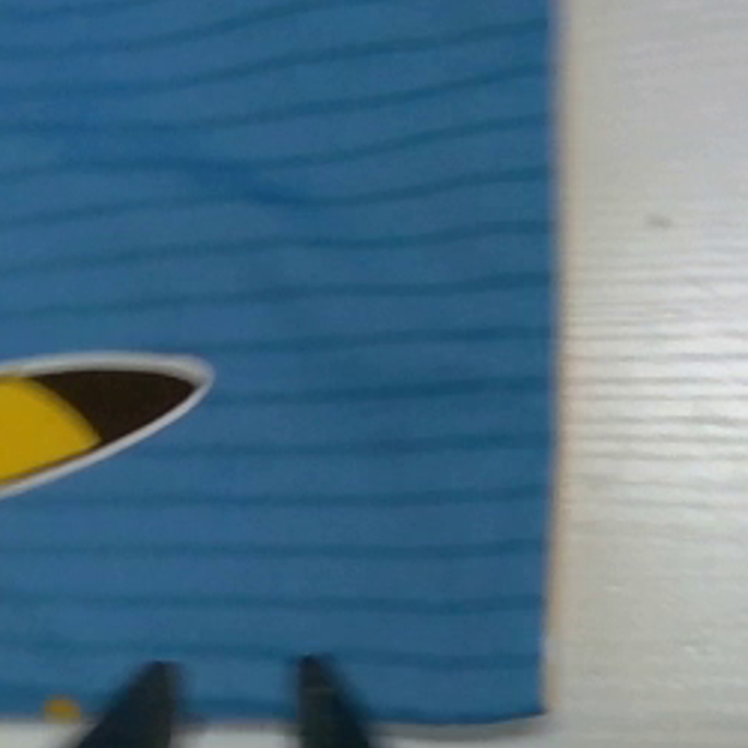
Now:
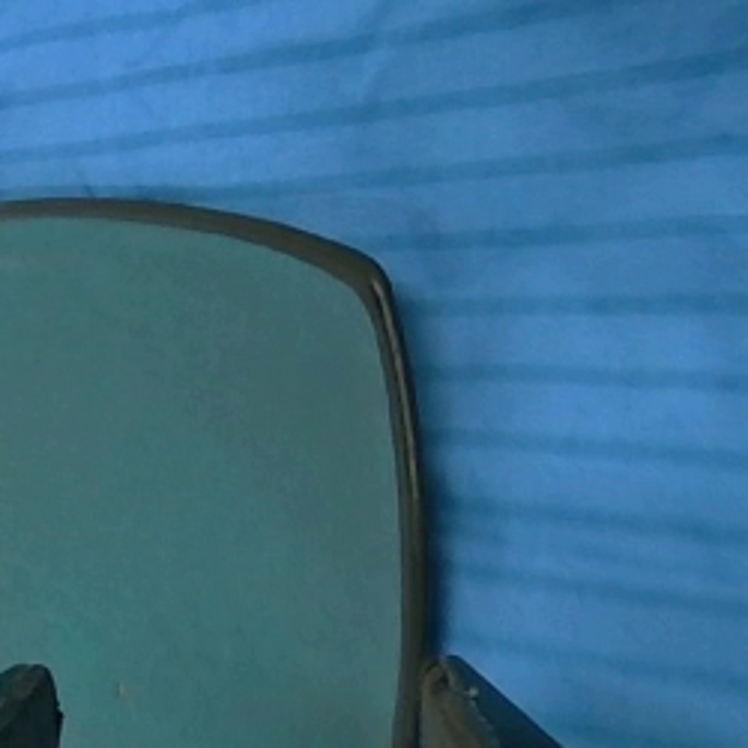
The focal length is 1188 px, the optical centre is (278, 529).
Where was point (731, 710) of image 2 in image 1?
[110, 6]
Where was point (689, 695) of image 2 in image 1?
[86, 7]
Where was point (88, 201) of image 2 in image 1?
out of view
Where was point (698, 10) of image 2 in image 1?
out of view
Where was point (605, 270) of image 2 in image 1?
out of view
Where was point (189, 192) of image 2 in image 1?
out of view
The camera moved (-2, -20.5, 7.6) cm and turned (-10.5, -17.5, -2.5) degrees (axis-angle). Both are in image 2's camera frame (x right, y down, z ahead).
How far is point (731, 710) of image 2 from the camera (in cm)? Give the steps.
Same point in image 1: (110, 6)
Lens distortion: small
Without the rotation = (110, 6) rotated by (10.5, 17.5, 2.5) degrees = (509, -286)
Shift in y = -286 - 710 = -996 px
Pixels from centre = -286 - 529 = -815 px
Depth = (focal length · move down - pixels from centre · move ahead) / shift = (1188 · (-20.5) - (-815) · 7.6) / (-996) = (-24354 - (-6194)) / (-996) = -18160 / (-996) = 18.2 cm
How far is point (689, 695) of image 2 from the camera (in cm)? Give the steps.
Same point in image 1: (86, 7)
Lens distortion: small
Without the rotation = (86, 7) rotated by (10.5, 17.5, 2.5) degrees = (482, -281)
Shift in y = -281 - 695 = -976 px
Pixels from centre = -281 - 529 = -810 px
Depth = (focal length · move down - pixels from centre · move ahead) / shift = (1188 · (-20.5) - (-810) · 7.6) / (-976) = (-24354 - (-6156)) / (-976) = -18198 / (-976) = 18.6 cm
